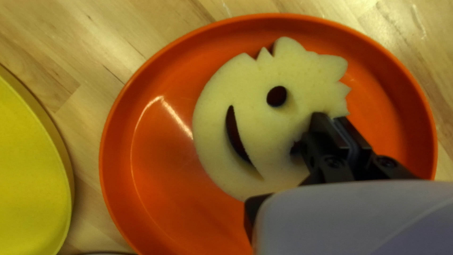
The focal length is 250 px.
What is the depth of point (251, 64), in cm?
15.3
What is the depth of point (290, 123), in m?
0.16
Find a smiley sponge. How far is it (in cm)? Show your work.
Position in the image: (263, 95)
Endpoints: (219, 186), (308, 51)
Span in the image = sqrt((308 - 219)**2 + (186 - 51)**2) = 162 px
True span ~ 10.5 cm
Depth = focal length * true span / span in the image = 250 * 10.5 / 162 = 16.2 cm
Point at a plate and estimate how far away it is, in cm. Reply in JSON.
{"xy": [177, 217], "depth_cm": 23.0}
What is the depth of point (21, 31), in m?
0.18
